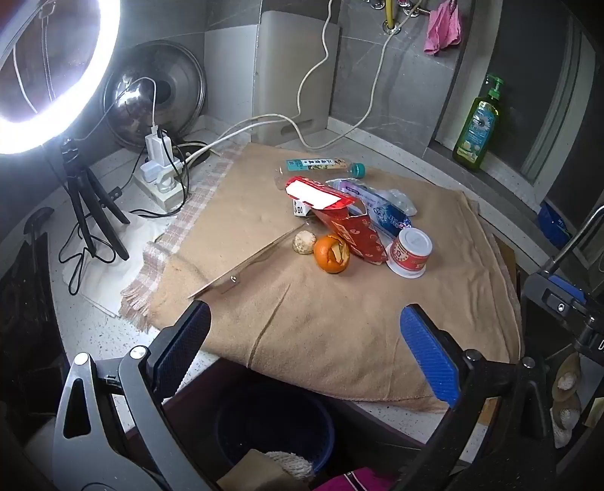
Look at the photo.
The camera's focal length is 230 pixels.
Distance, the surface at (441, 315) to the surface at (482, 202)? A rough figure will do. 16 inches.
From where the camera is, is the surface at (482, 202) the more distant one compared to the surface at (440, 73)? Answer yes or no. Yes.
I want to know how far the surface at (361, 117) is from the camera. A rough figure will do. 24 inches.
Need depth of the surface at (324, 227) from the camera. A rough figure will do. 15 inches.
Estimate the distance from the camera to the surface at (324, 234). A rough figure will do. 15 inches.
What distance separates the surface at (323, 117) from the camera? A rough figure will do. 26 inches.
